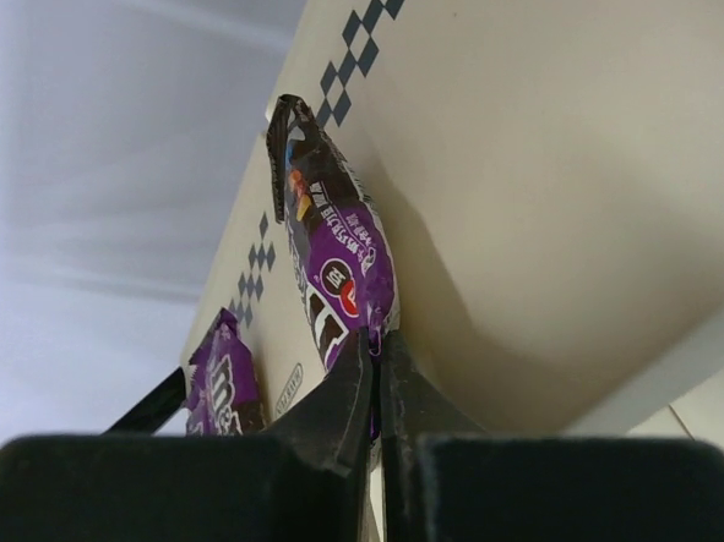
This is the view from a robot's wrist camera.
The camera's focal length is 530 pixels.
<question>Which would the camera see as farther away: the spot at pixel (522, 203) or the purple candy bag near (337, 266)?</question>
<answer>The purple candy bag near (337, 266), it's more distant.</answer>
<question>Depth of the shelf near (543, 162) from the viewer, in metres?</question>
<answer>It's roughly 0.117 metres from the lens.</answer>
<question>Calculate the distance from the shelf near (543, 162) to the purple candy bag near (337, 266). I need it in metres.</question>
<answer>approx 0.065 metres</answer>
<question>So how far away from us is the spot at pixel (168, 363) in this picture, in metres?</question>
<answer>Around 0.611 metres.</answer>
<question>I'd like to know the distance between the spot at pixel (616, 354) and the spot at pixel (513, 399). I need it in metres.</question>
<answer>It's about 0.029 metres.</answer>
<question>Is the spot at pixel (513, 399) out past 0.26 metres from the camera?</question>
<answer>Nope.</answer>
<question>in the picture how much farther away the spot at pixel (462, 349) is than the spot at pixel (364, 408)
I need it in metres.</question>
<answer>Roughly 0.042 metres farther from the camera.</answer>
